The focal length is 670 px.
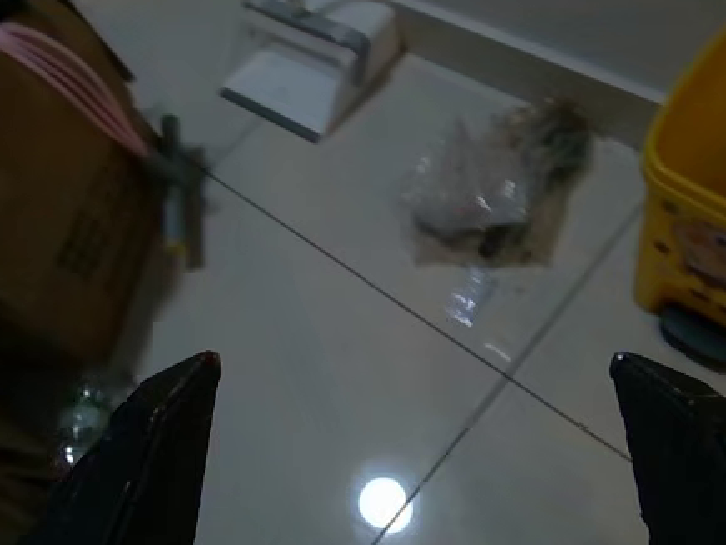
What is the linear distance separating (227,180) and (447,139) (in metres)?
0.399

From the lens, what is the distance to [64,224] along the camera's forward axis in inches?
33.56

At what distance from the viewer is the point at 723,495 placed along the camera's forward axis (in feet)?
0.248

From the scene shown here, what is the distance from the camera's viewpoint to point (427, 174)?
0.856 metres

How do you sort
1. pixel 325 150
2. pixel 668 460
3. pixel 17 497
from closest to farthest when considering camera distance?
pixel 668 460 → pixel 17 497 → pixel 325 150

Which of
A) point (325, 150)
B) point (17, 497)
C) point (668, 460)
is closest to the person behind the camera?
point (668, 460)

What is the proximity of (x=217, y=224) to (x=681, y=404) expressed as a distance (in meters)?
0.997

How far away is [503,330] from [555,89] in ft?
1.180

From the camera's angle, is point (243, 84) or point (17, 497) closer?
point (17, 497)

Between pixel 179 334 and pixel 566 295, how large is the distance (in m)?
0.542

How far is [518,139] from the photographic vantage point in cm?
88.2

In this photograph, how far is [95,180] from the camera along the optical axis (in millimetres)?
902

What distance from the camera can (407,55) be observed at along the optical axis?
112.6 centimetres

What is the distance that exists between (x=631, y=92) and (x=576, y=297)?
0.274 meters

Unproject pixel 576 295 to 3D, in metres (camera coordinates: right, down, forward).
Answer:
(0.272, 0.030, 0.842)

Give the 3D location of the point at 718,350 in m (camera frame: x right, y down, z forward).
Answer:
(0.396, 0.087, 0.730)

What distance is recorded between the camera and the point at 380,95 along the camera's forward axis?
1.096 meters

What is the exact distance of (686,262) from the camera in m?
0.652

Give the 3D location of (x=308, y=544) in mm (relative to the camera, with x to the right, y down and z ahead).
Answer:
(-64, 321, 772)

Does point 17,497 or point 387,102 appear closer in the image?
point 17,497

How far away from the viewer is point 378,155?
3.389 ft

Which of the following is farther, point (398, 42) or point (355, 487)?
point (398, 42)

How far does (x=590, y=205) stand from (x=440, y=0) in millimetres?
379
